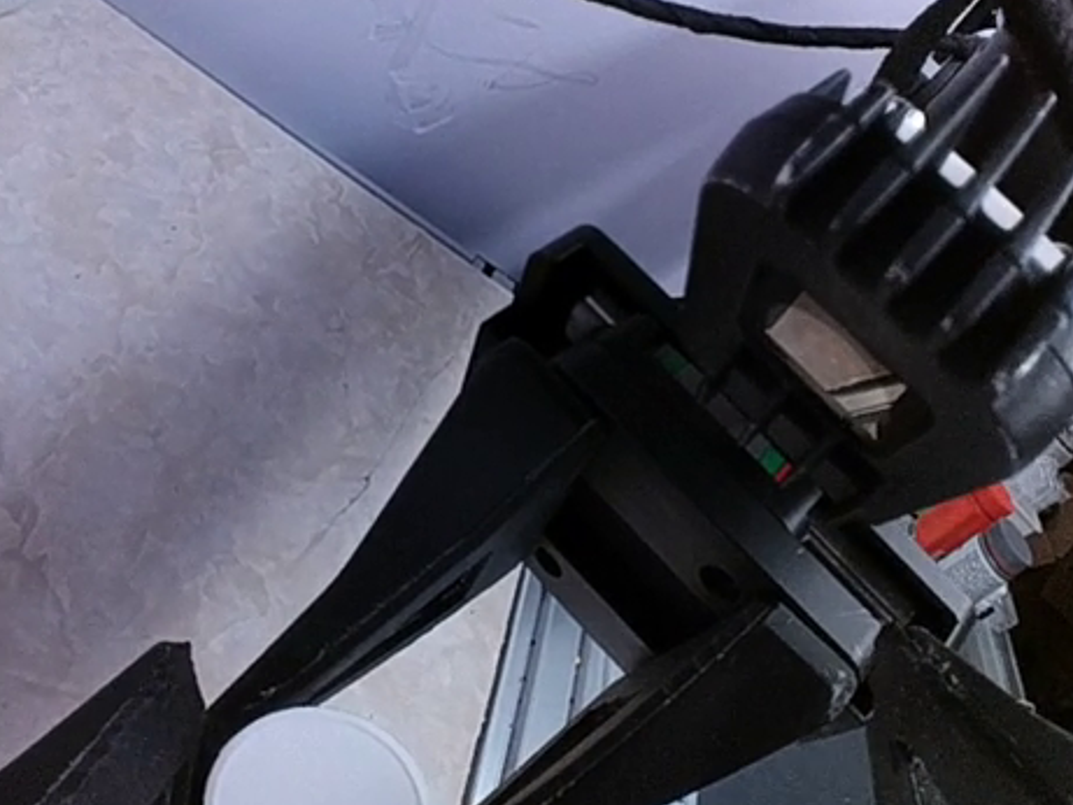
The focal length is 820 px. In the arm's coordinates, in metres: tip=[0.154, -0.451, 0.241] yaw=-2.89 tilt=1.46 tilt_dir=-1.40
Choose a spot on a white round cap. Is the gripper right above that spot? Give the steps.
White round cap: pixel (306, 771)
Going straight down, the gripper lands at: (538, 689)
Gap right in the image: about -0.023 m
Gap up in the image: about -0.013 m
Image right, in the arm's axes = (cos(yaw), sin(yaw)) = (cos(-2.89), sin(-2.89)) = (-0.969, -0.249)
Image up, in the arm's axes = (-sin(yaw), cos(yaw)) = (0.249, -0.969)
Move = gap right * image right + gap up * image up = -0.023 * (-0.969, -0.249) + (-0.013) * (0.249, -0.969) = (0.019, 0.018) m
Goal = tip + move = (0.154, -0.451) + (0.019, 0.018) = (0.173, -0.433) m
Distance to move = sqrt(0.019^2 + 0.018^2) = 0.026 m
Lined up (within 0.02 m)? 0.026 >= 0.02, so no
